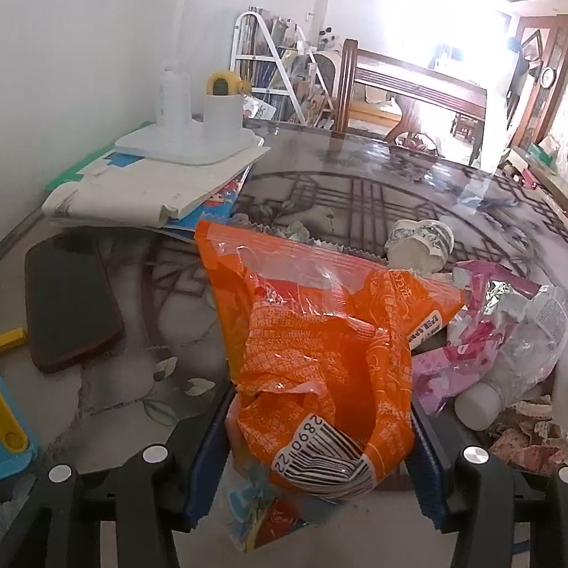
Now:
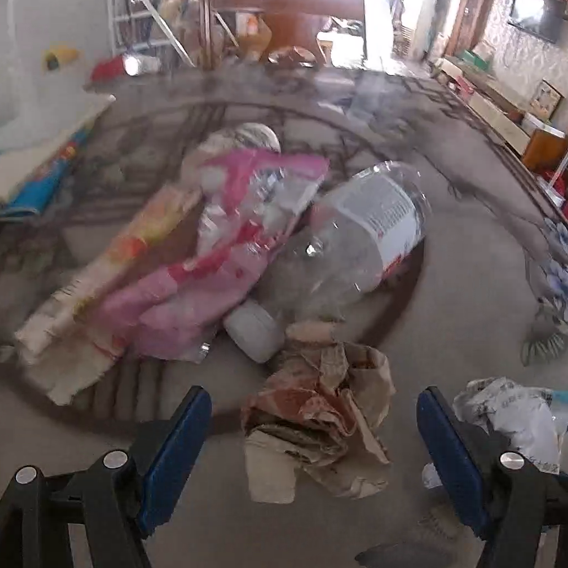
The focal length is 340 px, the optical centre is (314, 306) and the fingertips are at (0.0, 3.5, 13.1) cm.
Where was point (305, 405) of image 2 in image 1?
[549, 459]
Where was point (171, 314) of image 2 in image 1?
[442, 386]
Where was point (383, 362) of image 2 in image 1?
[565, 434]
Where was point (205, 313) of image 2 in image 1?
[457, 388]
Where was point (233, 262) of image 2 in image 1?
[484, 352]
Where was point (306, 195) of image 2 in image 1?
[525, 308]
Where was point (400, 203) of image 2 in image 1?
[564, 321]
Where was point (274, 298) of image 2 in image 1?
[495, 381]
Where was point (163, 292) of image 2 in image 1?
[440, 367]
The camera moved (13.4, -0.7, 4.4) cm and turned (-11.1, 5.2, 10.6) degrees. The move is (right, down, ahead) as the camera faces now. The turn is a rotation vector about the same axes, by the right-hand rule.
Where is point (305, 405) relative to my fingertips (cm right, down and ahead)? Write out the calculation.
Same point in image 1: (549, 459)
Lens distortion: too large to triangulate
Estimated depth ≈ 12.6 cm
Right of the camera = (x - centre x) × depth / focal length = (305 - 314) × 12.6 / 340 = -0.3 cm
Down from the camera = (y - centre y) × depth / focal length = (405 - 306) × 12.6 / 340 = 3.7 cm
Offset = (right, down, depth) - fingertips = (-0.3, 3.7, 12.6) - (0.0, 3.5, 13.1) = (-0.3, 0.2, -0.5) cm
Between the fingers? yes
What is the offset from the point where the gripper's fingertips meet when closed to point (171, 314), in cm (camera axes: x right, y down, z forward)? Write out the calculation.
Same point in image 1: (442, 386)
Lens distortion: too large to triangulate
Estimated depth ≈ 15.7 cm
Right of the camera ≈ -7.1 cm
Down from the camera ≈ 0.4 cm
Offset = (right, down, depth) - fingertips = (-7.1, 0.4, 15.7) - (0.0, 3.5, 13.1) = (-7.1, -3.1, 2.6) cm
Between the fingers? no
